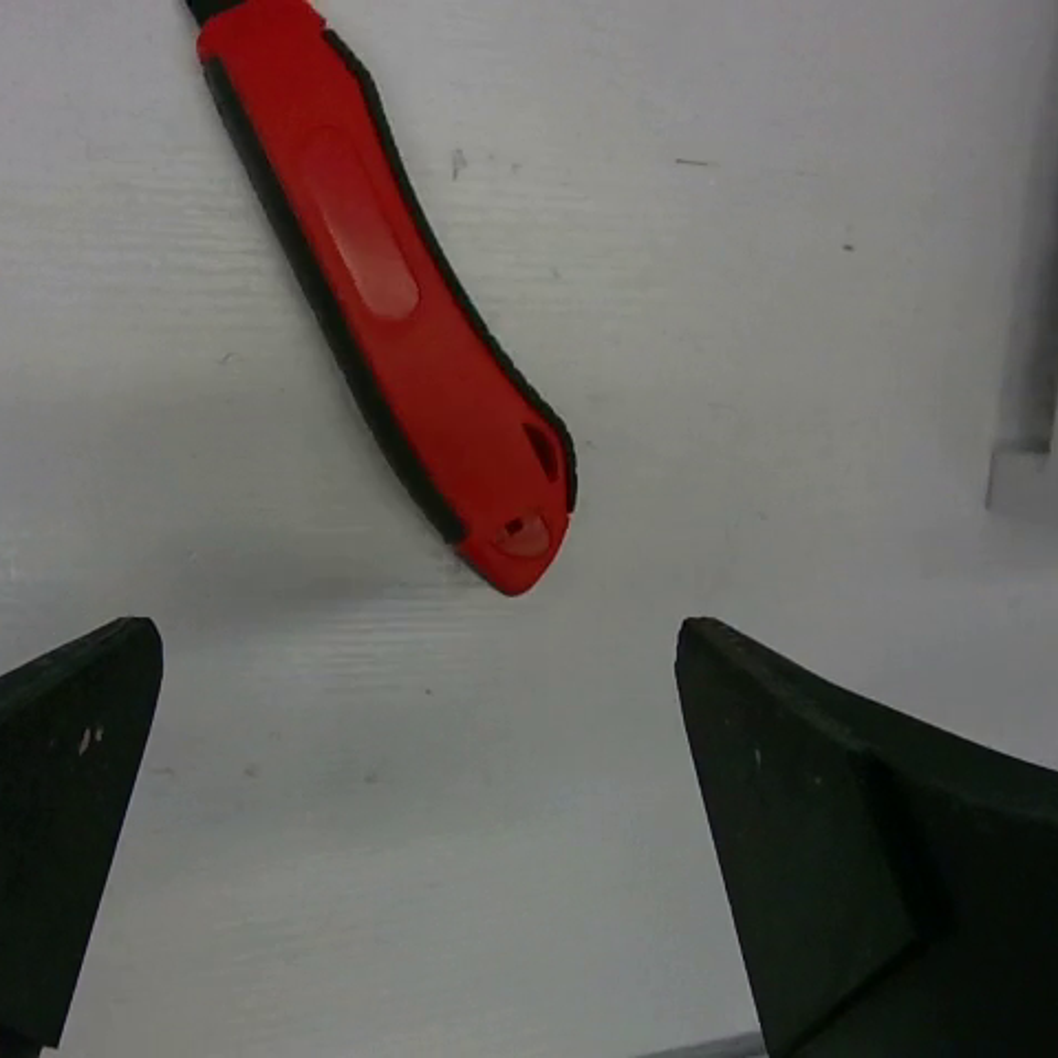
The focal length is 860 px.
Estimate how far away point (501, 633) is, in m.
0.229
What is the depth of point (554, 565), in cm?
23.0
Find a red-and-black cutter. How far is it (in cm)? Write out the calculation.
Position in the image: (479, 450)
Endpoints: (317, 317), (438, 250)
Apparent span = √((438 − 317)² + (317 − 250)²) = 138 px
Actual span ≈ 3.0 cm
Distance from the camera = focal length × actual span / apparent span = 860 × 3.0 / 138 = 18.7 cm
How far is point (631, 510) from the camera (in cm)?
23.3
